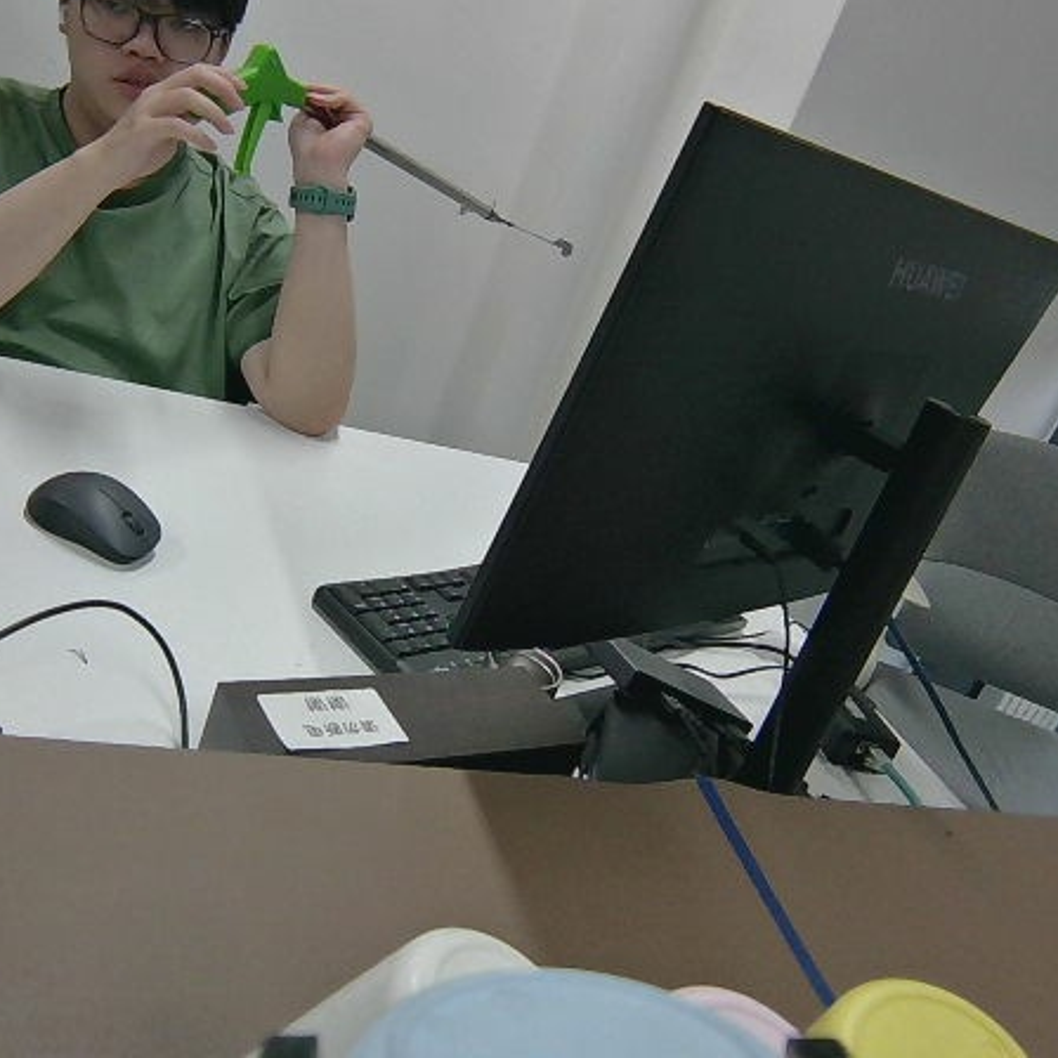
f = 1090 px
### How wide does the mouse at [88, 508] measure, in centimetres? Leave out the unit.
6.1

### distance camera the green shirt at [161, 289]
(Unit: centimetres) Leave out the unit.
117.0

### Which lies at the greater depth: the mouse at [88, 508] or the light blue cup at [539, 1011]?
mouse

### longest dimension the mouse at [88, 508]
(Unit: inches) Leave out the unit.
3.9

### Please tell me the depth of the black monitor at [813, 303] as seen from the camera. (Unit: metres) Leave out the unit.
0.616

